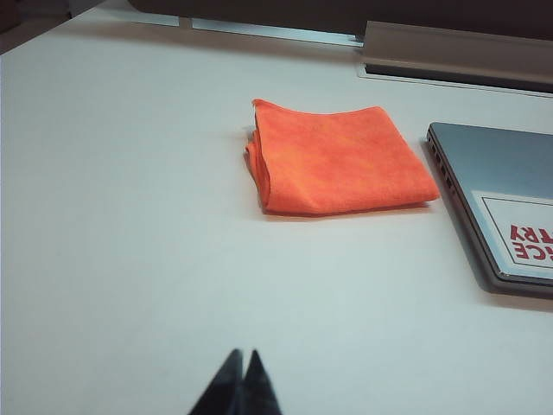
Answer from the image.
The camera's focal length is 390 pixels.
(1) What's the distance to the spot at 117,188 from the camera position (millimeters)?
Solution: 336
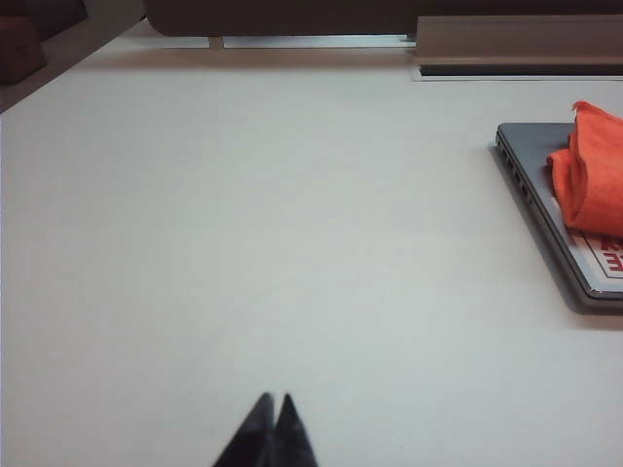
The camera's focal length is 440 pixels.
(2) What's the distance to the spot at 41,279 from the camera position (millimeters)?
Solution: 305
